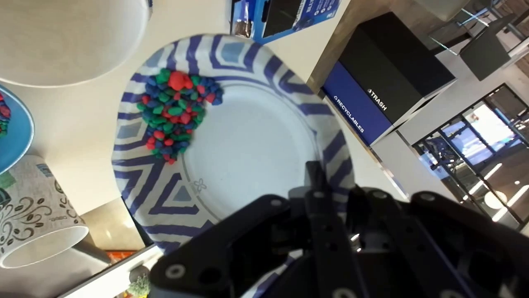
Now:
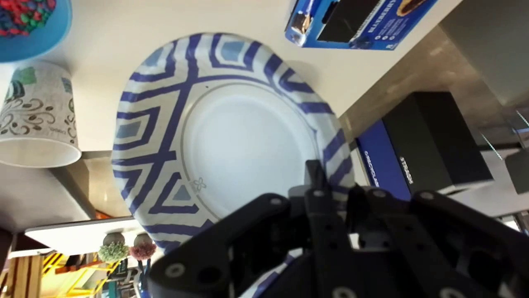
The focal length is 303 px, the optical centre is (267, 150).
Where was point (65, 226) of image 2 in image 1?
[89, 282]
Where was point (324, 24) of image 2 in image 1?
[264, 22]
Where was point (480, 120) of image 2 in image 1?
[427, 26]
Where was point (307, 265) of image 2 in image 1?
on the gripper
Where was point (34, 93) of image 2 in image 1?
[19, 192]
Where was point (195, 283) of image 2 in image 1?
on the gripper
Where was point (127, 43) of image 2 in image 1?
[86, 109]
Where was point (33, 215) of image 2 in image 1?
[51, 282]
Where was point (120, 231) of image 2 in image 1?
[140, 263]
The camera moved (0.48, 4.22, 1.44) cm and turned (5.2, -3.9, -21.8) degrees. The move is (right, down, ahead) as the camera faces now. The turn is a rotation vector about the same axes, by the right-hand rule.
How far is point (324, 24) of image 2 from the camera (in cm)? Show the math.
Match in image 1: (264, 22)
Lens distortion: small
With the camera's turn undone = (264, 22) rotated by (-5.2, 3.9, 21.8) degrees = (325, 64)
Parallax in y = 64 - 24 = 40 px
Pixels from centre = 64 - 150 = -86 px
Depth = (focal length * move down - pixels from centre * move ahead) / parallax = (303 * 4.22 - (-86) * 1.44) / 40 = (1278.66 - (-123.84)) / 40 = 1402.5 / 40 = 35.1 cm
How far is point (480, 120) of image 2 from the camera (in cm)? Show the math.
Match in image 1: (427, 26)
Lens distortion: small
With the camera's turn undone = (427, 26) rotated by (-5.2, 3.9, 21.8) degrees = (481, 124)
Parallax in y = 124 - 120 = 4 px, too small to triangulate
Depth by eye ~ 321.2 cm
